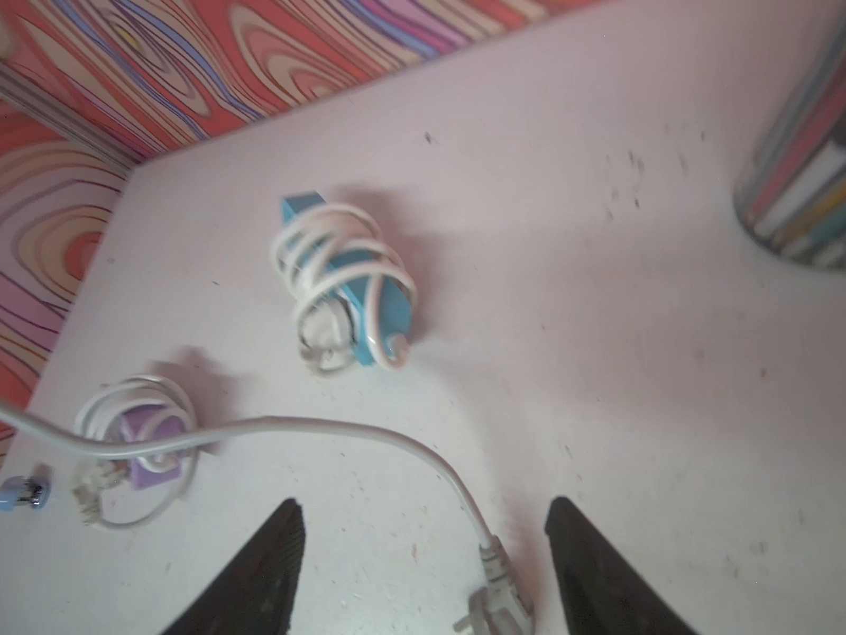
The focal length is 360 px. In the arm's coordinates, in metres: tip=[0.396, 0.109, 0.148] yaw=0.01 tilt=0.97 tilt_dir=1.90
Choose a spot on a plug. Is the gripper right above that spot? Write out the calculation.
Plug: pixel (499, 604)
Where the gripper would land: (520, 506)
Offset right in the image: about -0.014 m
Offset up in the image: about -0.044 m
Image right, in the arm's axes = (cos(yaw), sin(yaw)) = (cos(0.01), sin(0.01)) = (1.000, 0.010)
Image up, in the arm's axes = (-sin(yaw), cos(yaw)) = (-0.010, 1.000)
Move = offset right * image right + offset up * image up = -0.014 * (1.000, 0.010) + (-0.044) * (-0.010, 1.000) = (-0.014, -0.044) m
Target = tip + move = (0.396, 0.109) + (-0.014, -0.044) = (0.382, 0.065) m
Distance to move = sqrt((-0.014)^2 + (-0.044)^2) = 0.046 m
Lined up (within 0.02 m)? 0.046 >= 0.02, so no
